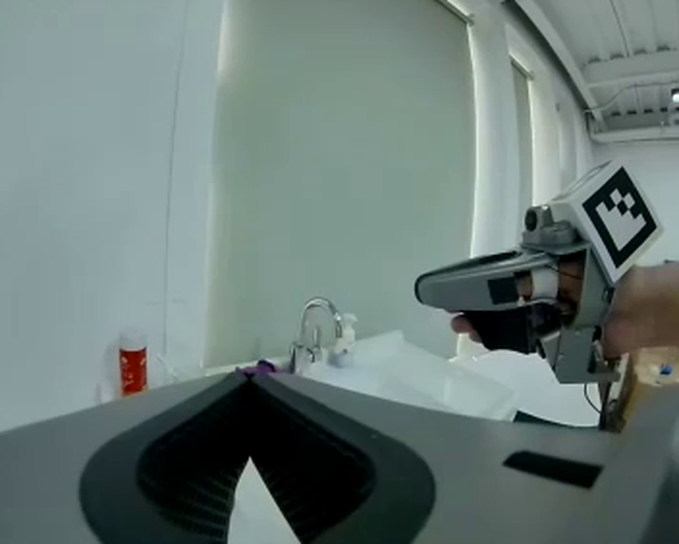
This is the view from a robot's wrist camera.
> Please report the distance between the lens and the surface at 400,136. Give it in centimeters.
121.0 centimetres.
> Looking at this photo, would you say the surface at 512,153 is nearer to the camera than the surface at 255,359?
No.
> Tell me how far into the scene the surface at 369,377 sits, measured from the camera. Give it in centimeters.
91.8 centimetres.
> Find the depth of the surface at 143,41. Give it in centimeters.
43.7 centimetres.
